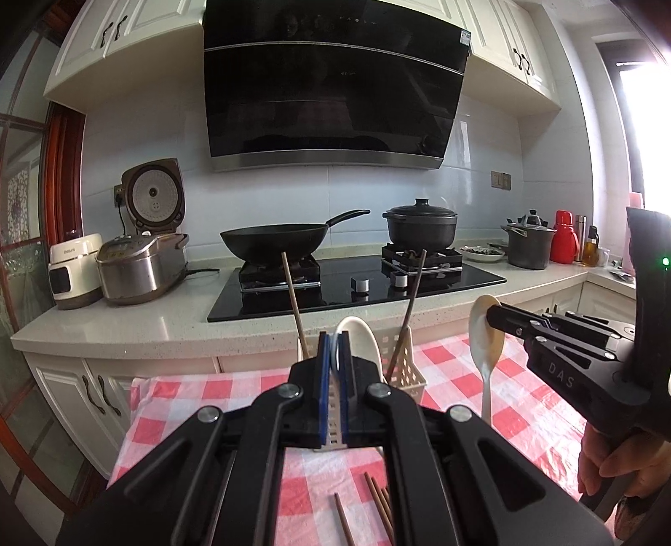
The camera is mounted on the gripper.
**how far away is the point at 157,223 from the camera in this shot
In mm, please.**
The point at 157,223 sits 792 millimeters from the camera.

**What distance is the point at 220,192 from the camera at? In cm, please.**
From the viewpoint of this photo, the point at 220,192 is 90.1 centimeters away.

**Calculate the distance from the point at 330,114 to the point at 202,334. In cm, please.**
The vector from the point at 330,114 to the point at 202,334 has a length of 75.5 centimeters.

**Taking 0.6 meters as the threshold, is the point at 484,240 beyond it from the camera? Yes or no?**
yes

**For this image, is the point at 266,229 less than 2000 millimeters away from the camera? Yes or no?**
yes

